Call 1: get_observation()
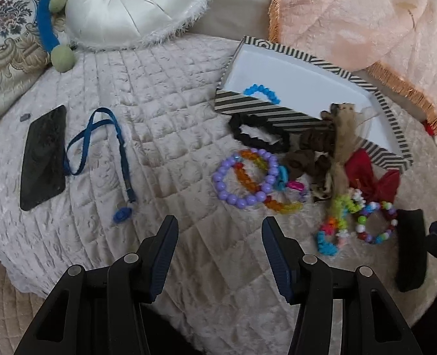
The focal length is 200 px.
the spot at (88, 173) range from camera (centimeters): 18
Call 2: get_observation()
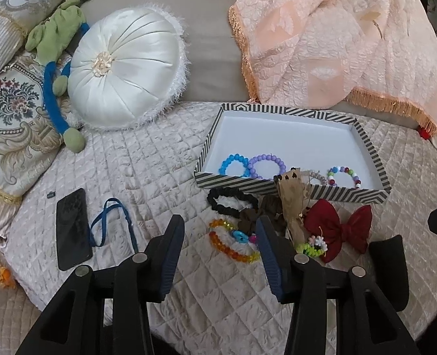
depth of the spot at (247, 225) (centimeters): 24
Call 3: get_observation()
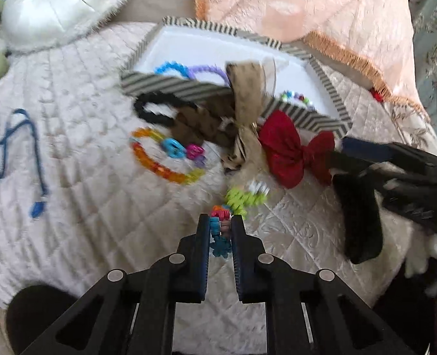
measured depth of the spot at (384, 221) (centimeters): 22
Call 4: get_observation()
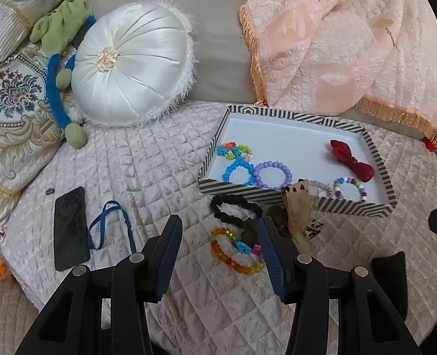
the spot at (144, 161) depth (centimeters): 37
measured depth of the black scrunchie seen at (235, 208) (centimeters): 29
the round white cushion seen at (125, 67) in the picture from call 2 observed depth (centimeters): 40
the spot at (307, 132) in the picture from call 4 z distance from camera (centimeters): 41
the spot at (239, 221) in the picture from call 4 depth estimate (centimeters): 27
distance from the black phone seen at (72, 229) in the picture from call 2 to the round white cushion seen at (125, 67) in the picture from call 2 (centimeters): 38
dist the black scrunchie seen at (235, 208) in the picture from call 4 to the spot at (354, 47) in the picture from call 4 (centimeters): 50
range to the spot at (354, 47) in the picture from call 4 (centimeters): 34
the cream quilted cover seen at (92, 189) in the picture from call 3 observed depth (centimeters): 15
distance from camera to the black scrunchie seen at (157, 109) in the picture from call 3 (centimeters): 22
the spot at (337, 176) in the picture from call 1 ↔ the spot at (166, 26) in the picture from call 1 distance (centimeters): 41
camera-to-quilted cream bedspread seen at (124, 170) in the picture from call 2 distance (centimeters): 37
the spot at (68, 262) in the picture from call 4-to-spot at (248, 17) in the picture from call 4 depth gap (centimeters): 17
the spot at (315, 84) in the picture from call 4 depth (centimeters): 43
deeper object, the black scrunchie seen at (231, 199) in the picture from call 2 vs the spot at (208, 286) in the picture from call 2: black scrunchie seen at (231, 199) in the picture from call 2
